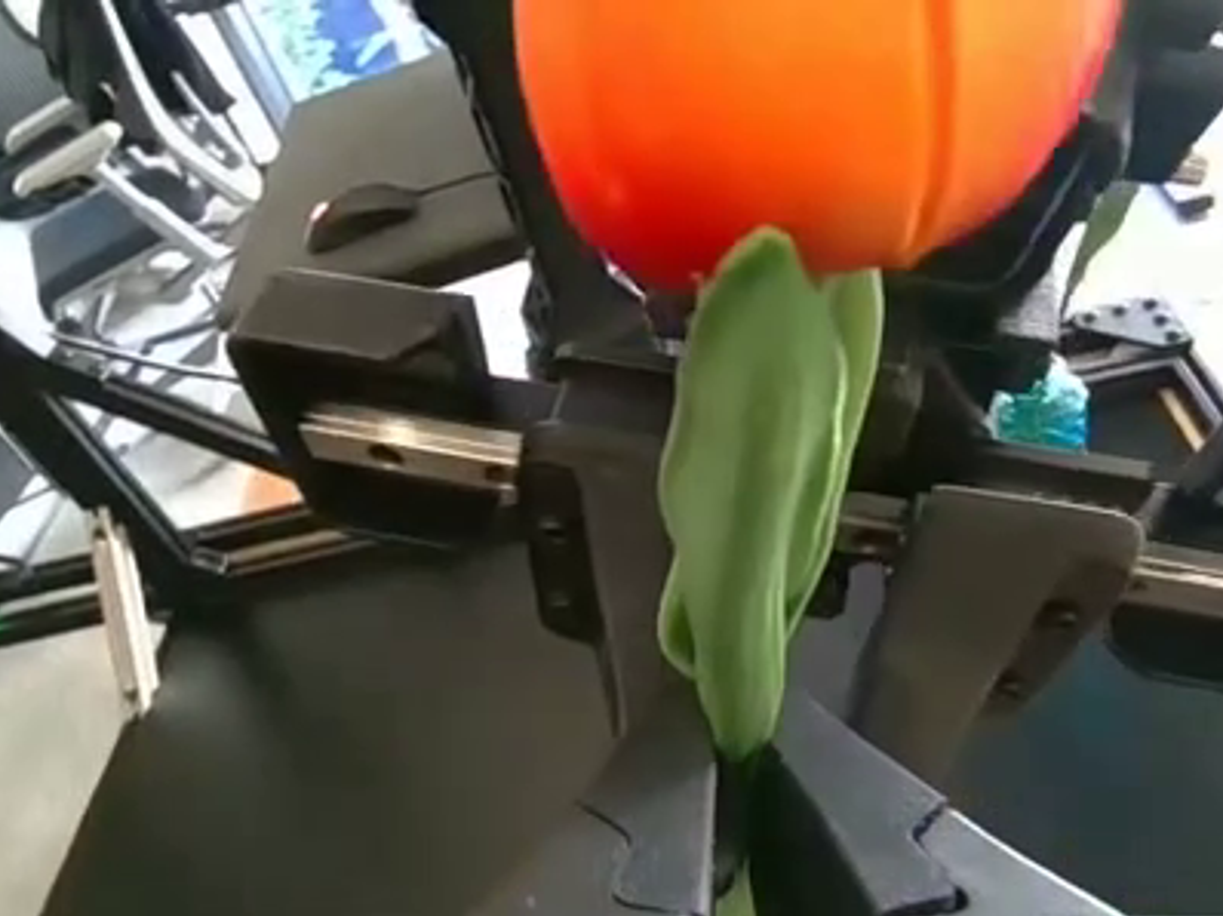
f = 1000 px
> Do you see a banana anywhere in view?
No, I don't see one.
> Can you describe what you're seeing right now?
My gripper is holding an artificial orange flower by its green stem above a dark surface, with black metal frames, a computer mouse and an office chair in the background.
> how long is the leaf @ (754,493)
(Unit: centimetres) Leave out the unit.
4.0
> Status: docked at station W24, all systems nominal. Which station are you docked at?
Station W24.
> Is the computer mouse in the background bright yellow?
No, the computer mouse is black.
